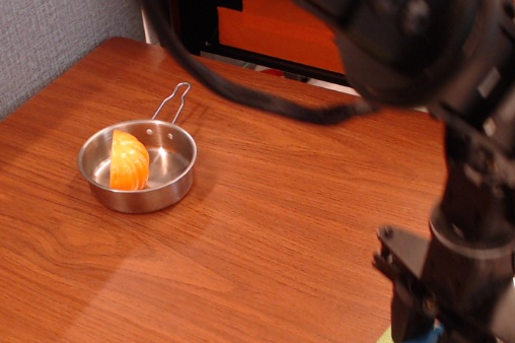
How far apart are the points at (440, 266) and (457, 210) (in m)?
0.04
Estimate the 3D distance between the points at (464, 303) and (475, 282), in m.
0.02
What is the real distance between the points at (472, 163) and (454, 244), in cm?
3.7
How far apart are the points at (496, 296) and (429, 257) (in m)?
0.04
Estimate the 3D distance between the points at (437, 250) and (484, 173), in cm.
5.4
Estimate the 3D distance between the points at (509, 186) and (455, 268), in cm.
5.7
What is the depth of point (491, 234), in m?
0.27
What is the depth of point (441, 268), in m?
0.30
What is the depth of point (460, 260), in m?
0.29
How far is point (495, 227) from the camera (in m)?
0.27
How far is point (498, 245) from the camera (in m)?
0.27
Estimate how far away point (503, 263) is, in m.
0.30
